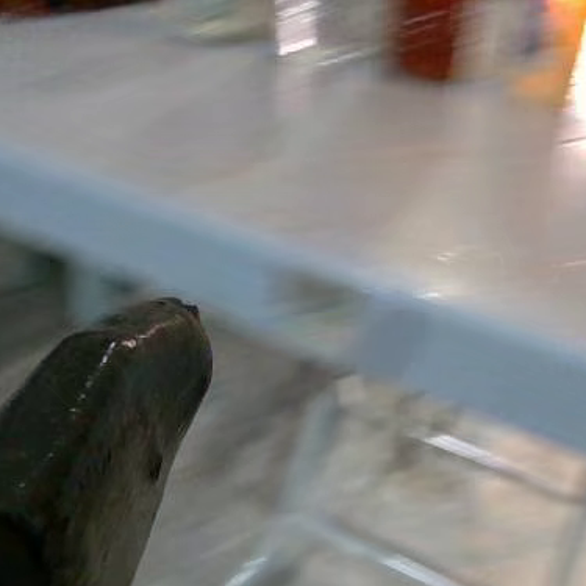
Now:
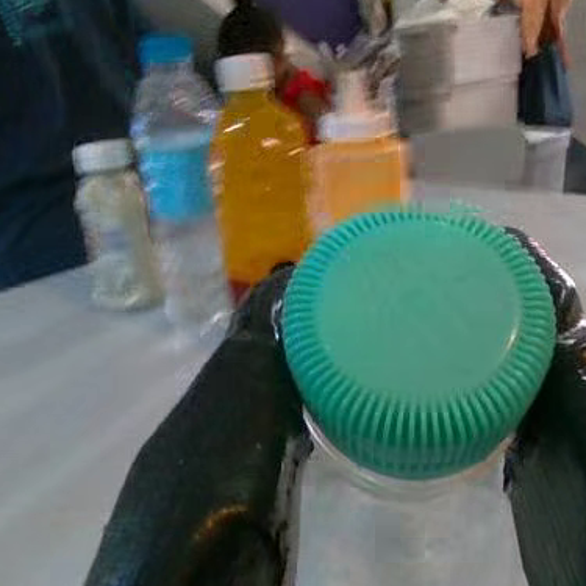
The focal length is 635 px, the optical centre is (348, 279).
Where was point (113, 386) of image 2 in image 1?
[267, 95]
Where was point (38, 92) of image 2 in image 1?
out of view
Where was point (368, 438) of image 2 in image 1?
out of view
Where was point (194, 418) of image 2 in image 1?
on the gripper
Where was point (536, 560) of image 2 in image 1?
on the gripper
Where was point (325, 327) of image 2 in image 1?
out of view
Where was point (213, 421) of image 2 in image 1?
on the gripper
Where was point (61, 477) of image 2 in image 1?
[300, 140]
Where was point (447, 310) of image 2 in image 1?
out of view
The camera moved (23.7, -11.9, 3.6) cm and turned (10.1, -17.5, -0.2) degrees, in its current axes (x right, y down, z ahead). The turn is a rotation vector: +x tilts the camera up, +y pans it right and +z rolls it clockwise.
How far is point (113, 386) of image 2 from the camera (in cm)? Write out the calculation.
In image 1: (267, 95)
Lens distortion: small
Corrected for the turn = (267, 95) rotated by (-10.1, 17.5, 0.2) degrees = (463, 211)
Shift in x = 463 - 113 = 350 px
Pixels from centre = 463 - 348 = 115 px
Depth = (focal length * move right - pixels from centre * move ahead) / shift = (635 * 23.7 - 115 * 3.6) / 350 = (15049.5 - 414) / 350 = 14635.5 / 350 = 41.8 cm
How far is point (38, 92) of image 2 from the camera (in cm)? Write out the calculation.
In image 1: out of view, so can't triangulate
Depth by eye: about 86.8 cm
